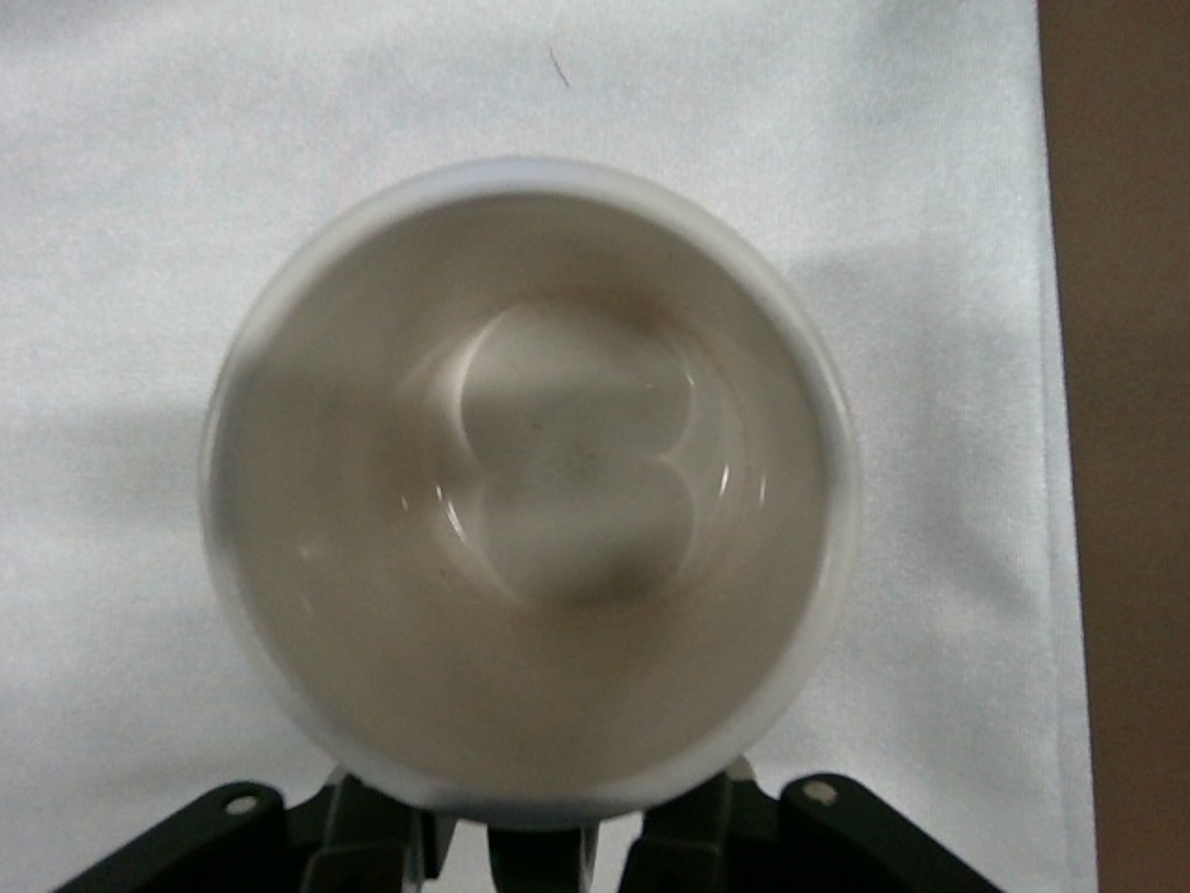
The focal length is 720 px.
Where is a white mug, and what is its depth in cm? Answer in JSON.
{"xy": [530, 473], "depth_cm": 17.3}
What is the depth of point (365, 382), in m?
0.13
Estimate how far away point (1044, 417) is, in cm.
17.3
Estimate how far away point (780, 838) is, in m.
0.11
